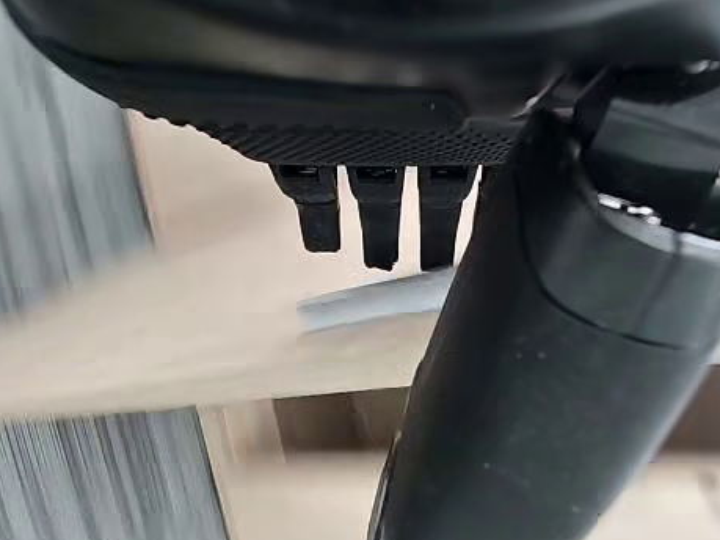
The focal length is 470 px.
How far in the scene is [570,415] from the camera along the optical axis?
0.07m

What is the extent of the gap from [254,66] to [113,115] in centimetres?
81.5

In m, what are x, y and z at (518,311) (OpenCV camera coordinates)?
(0.021, 0.006, 0.063)

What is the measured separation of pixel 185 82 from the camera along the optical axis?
0.06m

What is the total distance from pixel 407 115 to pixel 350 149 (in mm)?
26

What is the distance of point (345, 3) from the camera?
0.05 m

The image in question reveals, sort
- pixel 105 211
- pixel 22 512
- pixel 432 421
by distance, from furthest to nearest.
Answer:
pixel 105 211
pixel 22 512
pixel 432 421

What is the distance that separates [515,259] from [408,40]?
30mm

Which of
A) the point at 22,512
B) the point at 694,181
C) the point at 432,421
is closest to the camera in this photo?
the point at 694,181

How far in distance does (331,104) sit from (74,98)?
2.615ft

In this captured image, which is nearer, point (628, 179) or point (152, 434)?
point (628, 179)

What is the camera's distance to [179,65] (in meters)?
0.06

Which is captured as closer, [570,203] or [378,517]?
[570,203]

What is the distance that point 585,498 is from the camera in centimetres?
7.3

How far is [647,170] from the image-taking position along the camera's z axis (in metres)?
0.06

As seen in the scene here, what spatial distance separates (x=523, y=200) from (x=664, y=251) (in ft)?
0.06

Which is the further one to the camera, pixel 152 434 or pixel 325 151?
pixel 152 434

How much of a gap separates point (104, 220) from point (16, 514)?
1.223 ft

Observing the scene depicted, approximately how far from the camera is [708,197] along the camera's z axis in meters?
0.06

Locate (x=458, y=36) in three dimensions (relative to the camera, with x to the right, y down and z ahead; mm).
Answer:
(11, -25, 50)

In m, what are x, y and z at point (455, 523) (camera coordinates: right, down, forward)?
(0.017, 0.044, 0.083)

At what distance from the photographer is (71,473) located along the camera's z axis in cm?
65.5

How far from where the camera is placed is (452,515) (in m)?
0.08
